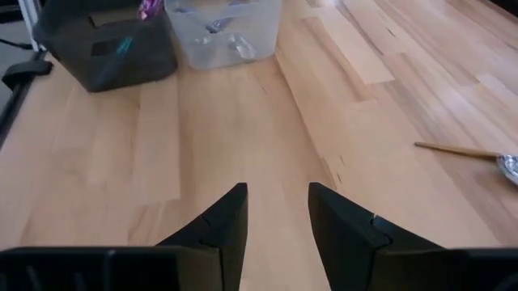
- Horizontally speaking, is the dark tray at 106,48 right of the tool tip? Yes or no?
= no
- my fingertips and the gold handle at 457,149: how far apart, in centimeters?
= 25.1
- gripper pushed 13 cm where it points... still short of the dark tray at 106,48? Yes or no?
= yes
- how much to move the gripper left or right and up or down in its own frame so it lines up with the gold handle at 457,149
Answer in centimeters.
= 19.5 to the right, then 4.0 down
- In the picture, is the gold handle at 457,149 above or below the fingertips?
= above
